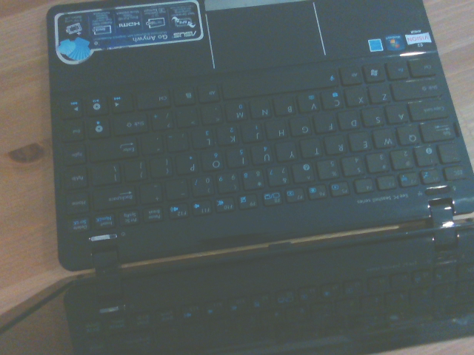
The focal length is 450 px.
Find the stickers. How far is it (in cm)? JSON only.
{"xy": [126, 29], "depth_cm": 34.0}
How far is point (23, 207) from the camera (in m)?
0.33
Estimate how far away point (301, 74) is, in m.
0.34
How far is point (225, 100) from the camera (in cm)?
32.9
